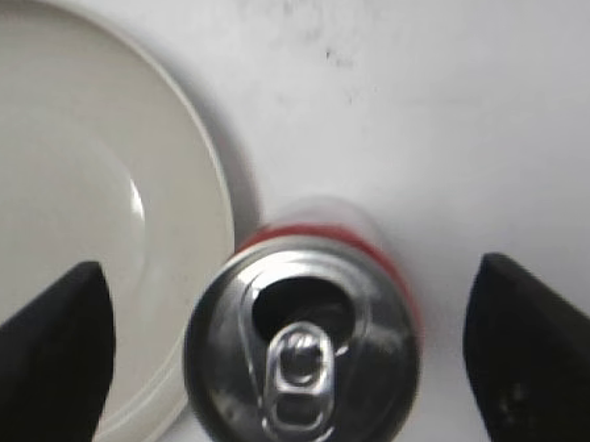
(1) Order the spot at (19, 371) and the spot at (422, 172) by distance to the camera: which is closest?
(a) the spot at (19, 371) (b) the spot at (422, 172)
Solution: (a)
(2) The spot at (476, 33) or the spot at (37, 425), farther from camera?
(a) the spot at (37, 425) (b) the spot at (476, 33)
Solution: (b)
(3) Estimate how far from the lens the spot at (19, 11) is.
(a) 5.7 in (b) 1.6 in (c) 10.6 in (d) 3.0 in
Solution: (c)
(4) What distance separates the spot at (119, 29) from the camera?
(a) 7.8 in (b) 11.1 in (c) 15.8 in (d) 22.5 in
Solution: (b)
(5) Tell me the distance from the camera to the spot at (420, 388).
(a) 11.4 in (b) 6.9 in
Solution: (a)
